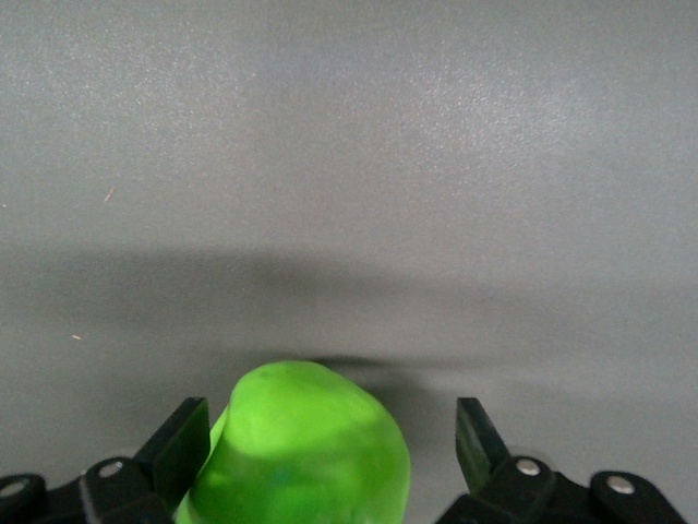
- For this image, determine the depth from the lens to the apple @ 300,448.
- 125 mm
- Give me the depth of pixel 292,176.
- 172 mm
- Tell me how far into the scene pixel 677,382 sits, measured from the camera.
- 187 mm
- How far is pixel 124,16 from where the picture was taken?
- 162 mm
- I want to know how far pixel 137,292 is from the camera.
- 178 mm
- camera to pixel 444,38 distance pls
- 165 mm
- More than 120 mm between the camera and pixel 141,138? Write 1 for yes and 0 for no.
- 1
